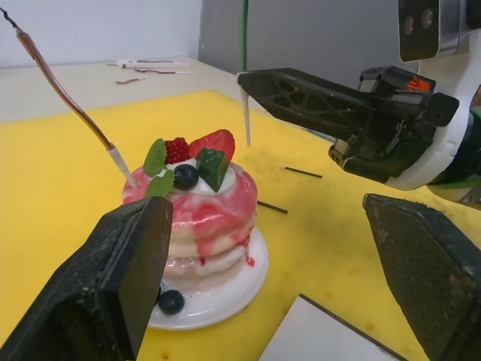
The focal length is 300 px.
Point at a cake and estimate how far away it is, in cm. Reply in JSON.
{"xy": [213, 193], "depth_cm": 16.3}
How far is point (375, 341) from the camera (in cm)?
17.8
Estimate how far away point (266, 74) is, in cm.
16.3
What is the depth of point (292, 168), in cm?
34.6
